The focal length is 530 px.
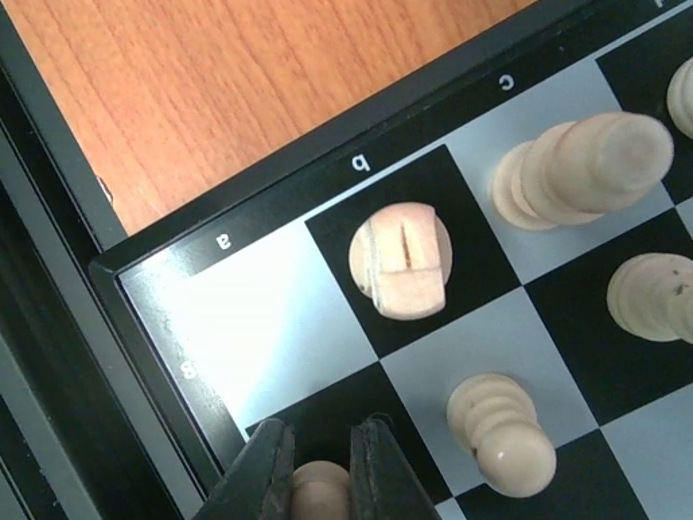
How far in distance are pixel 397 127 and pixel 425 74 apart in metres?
0.01

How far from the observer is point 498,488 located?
0.08 metres

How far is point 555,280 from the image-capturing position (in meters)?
0.10

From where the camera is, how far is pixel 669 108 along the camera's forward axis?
0.330 ft

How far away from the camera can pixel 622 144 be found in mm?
62

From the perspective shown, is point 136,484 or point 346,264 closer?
point 346,264

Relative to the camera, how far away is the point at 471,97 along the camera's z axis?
4.06 inches

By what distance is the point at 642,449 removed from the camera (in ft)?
0.34

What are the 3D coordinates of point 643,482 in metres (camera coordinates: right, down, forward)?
(0.058, 0.044, 0.105)

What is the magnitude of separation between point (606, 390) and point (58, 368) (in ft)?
0.44

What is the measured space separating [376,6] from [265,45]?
0.087 feet

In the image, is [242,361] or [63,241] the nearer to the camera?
[242,361]

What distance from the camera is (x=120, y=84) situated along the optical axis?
0.12 m

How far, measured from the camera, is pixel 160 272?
0.11 metres

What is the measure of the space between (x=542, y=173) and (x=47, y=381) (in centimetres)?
13.1

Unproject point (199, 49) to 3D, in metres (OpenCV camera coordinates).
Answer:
(-0.035, -0.050, 0.122)
